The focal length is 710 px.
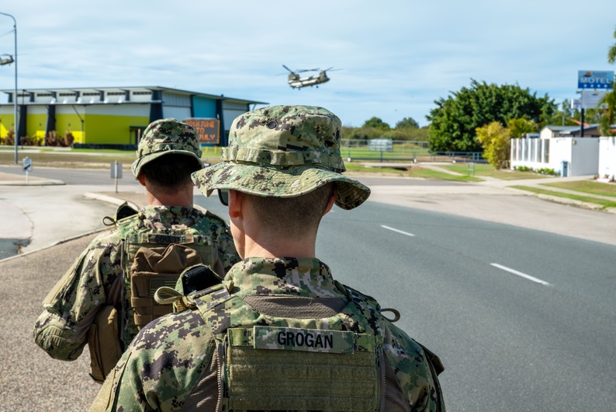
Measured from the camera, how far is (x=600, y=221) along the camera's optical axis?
61.8ft

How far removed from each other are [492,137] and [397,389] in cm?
5502

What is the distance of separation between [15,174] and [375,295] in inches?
1170

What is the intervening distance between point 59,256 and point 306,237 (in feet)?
31.9

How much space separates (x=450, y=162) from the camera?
68226 millimetres

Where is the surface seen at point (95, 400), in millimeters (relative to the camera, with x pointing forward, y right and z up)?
(1876, -564, -516)

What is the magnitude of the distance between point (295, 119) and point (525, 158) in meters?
50.4

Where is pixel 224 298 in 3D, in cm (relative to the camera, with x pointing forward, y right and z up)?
(185, -22, -24)

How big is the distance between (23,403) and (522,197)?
84.0ft

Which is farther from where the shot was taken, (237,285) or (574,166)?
(574,166)

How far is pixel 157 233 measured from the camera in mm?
3244

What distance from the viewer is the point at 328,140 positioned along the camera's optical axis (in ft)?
6.96

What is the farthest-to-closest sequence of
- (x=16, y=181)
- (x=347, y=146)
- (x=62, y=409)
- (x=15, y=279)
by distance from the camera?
(x=347, y=146) > (x=16, y=181) > (x=15, y=279) > (x=62, y=409)

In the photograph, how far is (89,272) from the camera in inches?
125

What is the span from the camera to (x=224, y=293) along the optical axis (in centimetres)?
187

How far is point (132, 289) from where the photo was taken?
3.12 meters

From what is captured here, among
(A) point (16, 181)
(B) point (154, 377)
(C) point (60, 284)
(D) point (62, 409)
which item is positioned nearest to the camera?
(B) point (154, 377)

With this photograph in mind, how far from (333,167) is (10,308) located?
6.36 m

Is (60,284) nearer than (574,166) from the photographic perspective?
Yes

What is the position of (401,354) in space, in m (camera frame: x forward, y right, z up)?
(1.97, 0.26, -0.41)

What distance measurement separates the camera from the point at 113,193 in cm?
2375

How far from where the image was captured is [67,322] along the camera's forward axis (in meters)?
3.15
